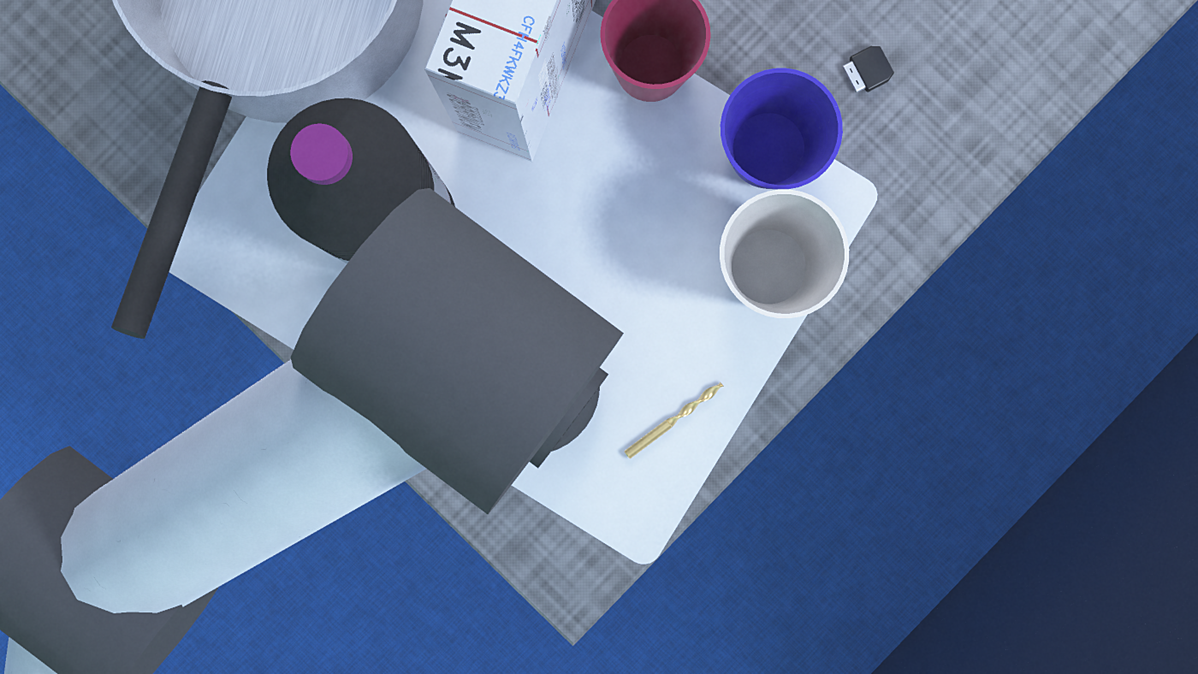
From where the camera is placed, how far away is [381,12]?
1.144m

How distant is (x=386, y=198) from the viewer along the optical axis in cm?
88.7

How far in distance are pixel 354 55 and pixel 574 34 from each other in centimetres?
15.8

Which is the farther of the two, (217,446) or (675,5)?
(675,5)

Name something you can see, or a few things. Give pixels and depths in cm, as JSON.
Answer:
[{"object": "plug", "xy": [868, 69], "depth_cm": 113.7}]

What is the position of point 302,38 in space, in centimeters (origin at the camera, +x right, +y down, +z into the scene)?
(-21.4, -21.5, 114.4)

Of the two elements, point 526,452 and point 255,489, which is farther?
point 255,489

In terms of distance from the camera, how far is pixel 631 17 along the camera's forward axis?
1096mm

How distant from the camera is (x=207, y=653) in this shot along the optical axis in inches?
71.25

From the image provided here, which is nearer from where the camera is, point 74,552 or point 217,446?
point 217,446

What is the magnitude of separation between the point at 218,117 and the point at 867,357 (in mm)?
981

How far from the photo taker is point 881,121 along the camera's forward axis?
3.756ft

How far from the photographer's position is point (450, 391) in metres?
0.486

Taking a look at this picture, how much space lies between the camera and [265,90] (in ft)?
3.747

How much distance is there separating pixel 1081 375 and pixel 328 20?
3.432 feet

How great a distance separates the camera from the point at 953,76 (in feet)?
3.760

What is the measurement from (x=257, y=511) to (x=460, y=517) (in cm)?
58.5

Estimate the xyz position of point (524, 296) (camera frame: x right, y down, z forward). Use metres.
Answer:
(-0.023, -0.013, 0.498)
